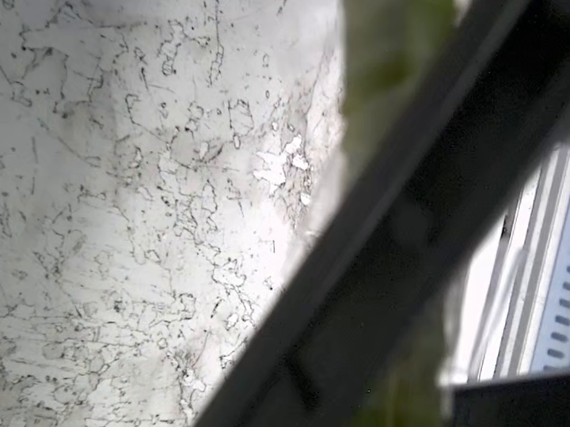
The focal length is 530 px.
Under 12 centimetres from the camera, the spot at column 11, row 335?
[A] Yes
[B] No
[B] No
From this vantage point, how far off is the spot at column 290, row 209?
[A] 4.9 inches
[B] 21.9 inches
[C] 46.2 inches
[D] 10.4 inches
[D] 10.4 inches
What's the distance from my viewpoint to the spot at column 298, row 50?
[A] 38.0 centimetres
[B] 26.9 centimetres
[B] 26.9 centimetres
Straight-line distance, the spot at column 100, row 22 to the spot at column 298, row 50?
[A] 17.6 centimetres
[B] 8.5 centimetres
[B] 8.5 centimetres
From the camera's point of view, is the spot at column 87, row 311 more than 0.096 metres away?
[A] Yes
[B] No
[A] Yes
